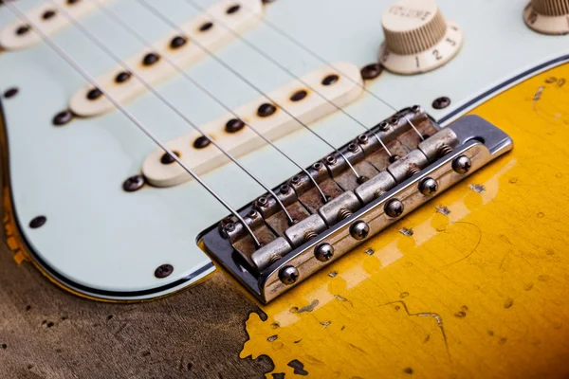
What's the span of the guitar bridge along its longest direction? ~3.1 inches.
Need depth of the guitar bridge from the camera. ~12.6 inches.
